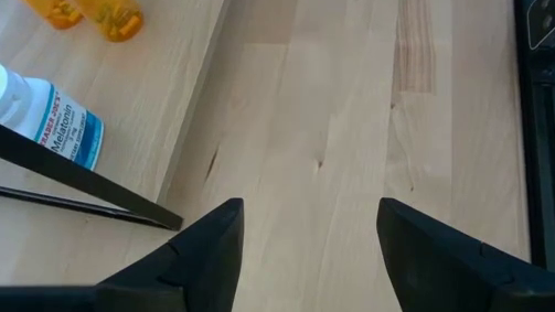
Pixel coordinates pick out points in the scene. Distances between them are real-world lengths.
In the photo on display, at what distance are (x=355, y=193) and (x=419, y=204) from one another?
4.6 centimetres

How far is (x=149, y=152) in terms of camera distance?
254mm

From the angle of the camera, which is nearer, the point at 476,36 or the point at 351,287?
the point at 351,287

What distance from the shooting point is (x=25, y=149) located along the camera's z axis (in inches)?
5.43

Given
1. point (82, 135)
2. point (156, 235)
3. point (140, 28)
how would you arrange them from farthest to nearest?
point (140, 28) → point (156, 235) → point (82, 135)

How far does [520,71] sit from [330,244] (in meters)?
0.209

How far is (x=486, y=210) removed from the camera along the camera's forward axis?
0.251 meters

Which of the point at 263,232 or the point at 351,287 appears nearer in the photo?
the point at 351,287

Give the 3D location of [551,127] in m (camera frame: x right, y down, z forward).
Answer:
(0.204, -0.021, 0.264)

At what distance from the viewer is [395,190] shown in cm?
26.5

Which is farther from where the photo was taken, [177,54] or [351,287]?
[177,54]

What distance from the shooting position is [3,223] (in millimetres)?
304

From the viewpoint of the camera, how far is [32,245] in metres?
0.292

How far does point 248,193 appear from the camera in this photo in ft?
0.922

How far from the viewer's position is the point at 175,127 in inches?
10.19

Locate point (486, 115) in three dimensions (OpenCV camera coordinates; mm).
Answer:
(163, -32, 277)

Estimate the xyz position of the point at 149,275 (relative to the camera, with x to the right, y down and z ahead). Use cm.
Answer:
(-2.3, 2.1, 6.3)

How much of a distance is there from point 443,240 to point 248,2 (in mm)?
336

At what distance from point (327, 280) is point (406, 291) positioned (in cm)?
17.0

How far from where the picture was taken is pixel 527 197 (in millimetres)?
252

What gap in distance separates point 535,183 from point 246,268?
21.6 cm

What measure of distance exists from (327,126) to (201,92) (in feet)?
0.392

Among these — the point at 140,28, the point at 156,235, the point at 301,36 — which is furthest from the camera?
the point at 301,36
